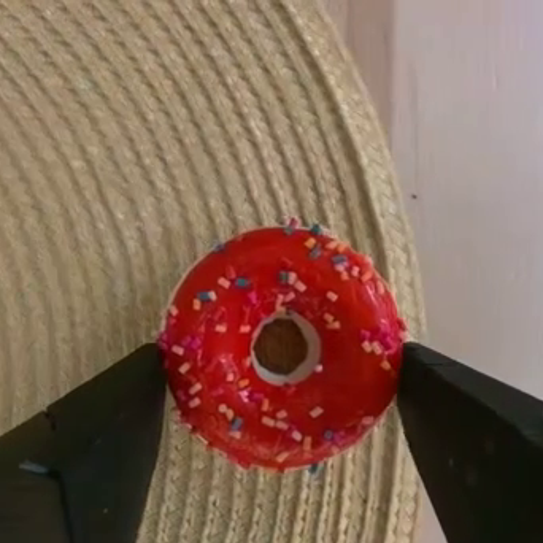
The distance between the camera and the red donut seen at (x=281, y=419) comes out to 9.7 centimeters.
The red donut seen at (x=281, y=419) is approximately 4.6 centimeters in width.
